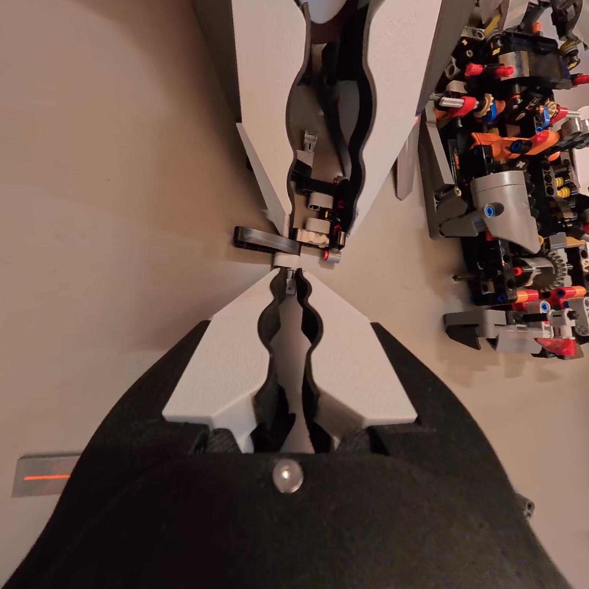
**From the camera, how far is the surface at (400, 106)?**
10.9 cm

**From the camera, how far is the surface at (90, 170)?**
13.7 cm

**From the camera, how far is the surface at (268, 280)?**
11.9 cm

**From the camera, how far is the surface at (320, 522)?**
4.3 cm

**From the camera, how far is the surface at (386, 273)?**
17.2 cm

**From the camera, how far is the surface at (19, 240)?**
12.6 cm

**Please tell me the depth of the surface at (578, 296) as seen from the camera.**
17.4 cm

